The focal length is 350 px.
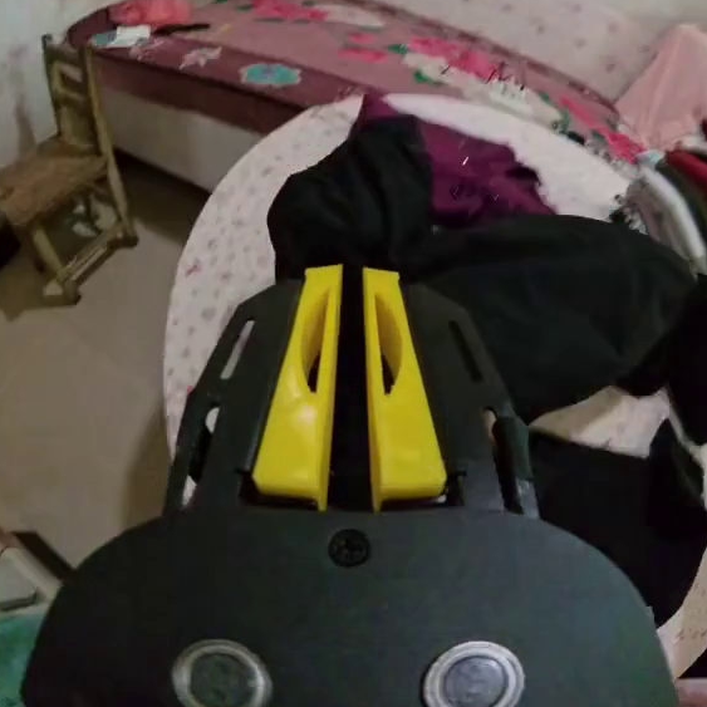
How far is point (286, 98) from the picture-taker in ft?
2.87

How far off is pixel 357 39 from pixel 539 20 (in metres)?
1.74

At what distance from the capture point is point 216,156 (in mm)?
1196

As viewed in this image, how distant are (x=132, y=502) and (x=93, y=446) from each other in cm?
25.5

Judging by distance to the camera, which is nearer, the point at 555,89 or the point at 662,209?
the point at 662,209

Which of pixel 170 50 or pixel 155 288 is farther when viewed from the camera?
pixel 155 288

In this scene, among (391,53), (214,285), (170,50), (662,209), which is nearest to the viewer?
(214,285)

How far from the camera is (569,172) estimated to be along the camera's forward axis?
0.82 metres

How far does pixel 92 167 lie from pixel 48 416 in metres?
0.97

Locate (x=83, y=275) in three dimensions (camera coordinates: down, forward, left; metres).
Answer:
(-0.297, 1.341, 1.260)

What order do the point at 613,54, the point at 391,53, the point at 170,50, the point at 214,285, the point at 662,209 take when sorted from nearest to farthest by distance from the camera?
the point at 214,285, the point at 662,209, the point at 170,50, the point at 391,53, the point at 613,54

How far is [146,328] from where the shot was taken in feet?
4.36

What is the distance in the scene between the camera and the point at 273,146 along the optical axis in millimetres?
588

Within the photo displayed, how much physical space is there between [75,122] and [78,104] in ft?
0.64

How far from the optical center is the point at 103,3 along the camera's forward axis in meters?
0.83

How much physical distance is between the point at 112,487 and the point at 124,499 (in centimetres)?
6.2

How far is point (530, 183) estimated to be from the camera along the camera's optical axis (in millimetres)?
624

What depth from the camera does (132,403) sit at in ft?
3.97

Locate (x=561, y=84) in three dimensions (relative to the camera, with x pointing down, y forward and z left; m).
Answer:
(-1.779, 1.718, -1.492)

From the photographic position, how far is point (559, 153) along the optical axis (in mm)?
866

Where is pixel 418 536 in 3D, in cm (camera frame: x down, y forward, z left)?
(3.2, 5.7, -1.1)

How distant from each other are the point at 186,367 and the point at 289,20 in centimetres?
190.1

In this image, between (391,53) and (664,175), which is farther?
(391,53)
